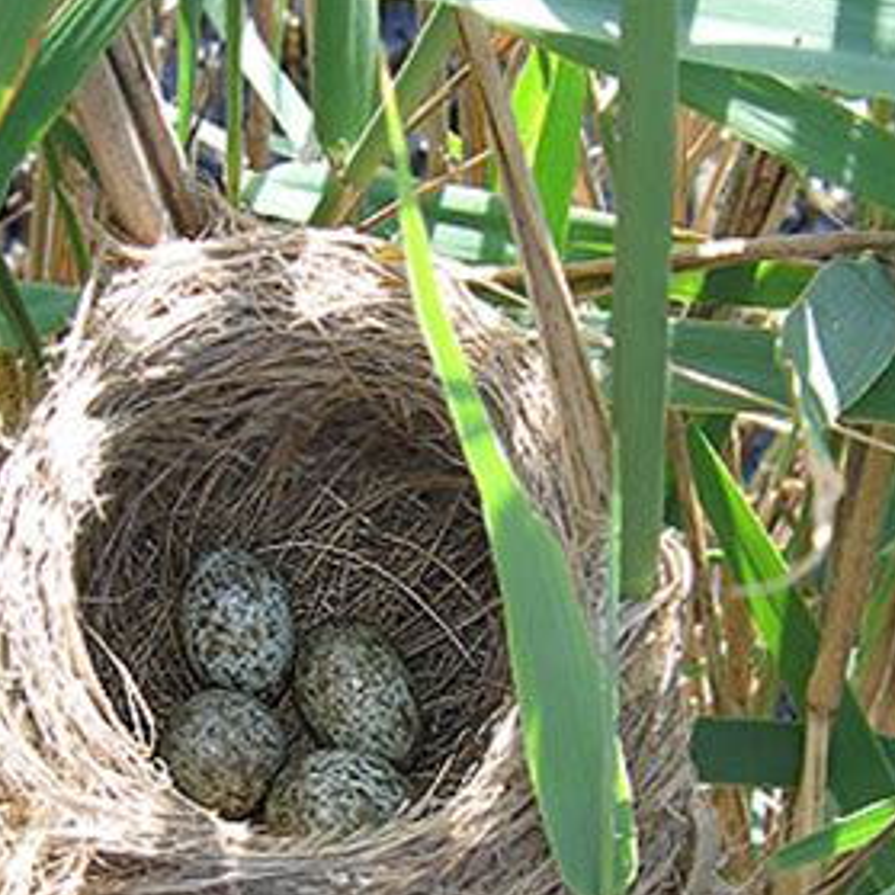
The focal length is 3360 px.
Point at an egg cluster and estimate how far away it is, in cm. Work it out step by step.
Position in the image: (322, 694)
Endpoints: (187, 579), (376, 822)
Span in pixels = √((376 - 187)² + (822 - 579)²) = 308 px
Physical span ≈ 4.6 cm
Distance = focal length × physical span / span in pixels = 3360 × 4.6 / 308 = 50.2 cm
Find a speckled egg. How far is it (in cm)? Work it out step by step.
Position in the image: (238, 623)
Endpoints: (219, 550), (258, 694)
Span in pixels = √((258 - 219)² + (694 - 550)²) = 149 px
Physical span ≈ 2.2 cm
Distance = focal length × physical span / span in pixels = 3360 × 2.2 / 149 = 49.6 cm
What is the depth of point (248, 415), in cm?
48.0
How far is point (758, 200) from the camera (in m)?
0.465
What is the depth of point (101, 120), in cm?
41.7
